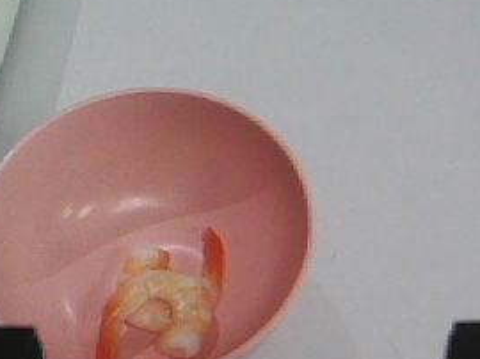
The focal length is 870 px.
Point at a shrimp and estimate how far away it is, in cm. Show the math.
Pixel: (162, 301)
Edge pixels: (116, 291), (214, 316)
Apparent size = √((214 - 116)² + (316 - 291)²) = 101 px
Actual size ≈ 4.3 cm
Distance = focal length · actual size / apparent size = 870 · 4.3 / 101 = 37.0 cm
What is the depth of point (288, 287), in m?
0.332
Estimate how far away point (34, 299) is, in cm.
35.9
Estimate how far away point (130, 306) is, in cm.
36.5
